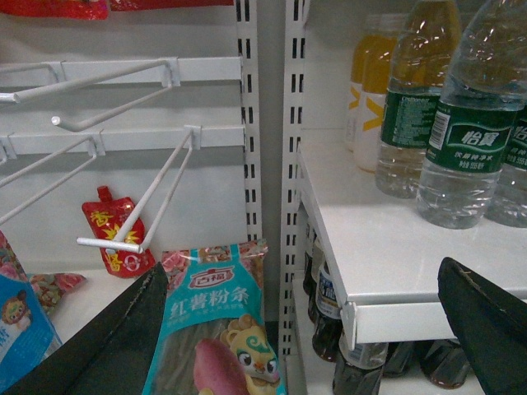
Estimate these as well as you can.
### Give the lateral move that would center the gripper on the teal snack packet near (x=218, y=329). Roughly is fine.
The off-center distance of the teal snack packet near (x=218, y=329) from the gripper centerline is 8 centimeters left.

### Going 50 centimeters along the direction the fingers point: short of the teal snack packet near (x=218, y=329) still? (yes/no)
No.

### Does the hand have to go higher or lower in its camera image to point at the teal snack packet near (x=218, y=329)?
To face the teal snack packet near (x=218, y=329) head-on, the arm should shift in its camera frame down.

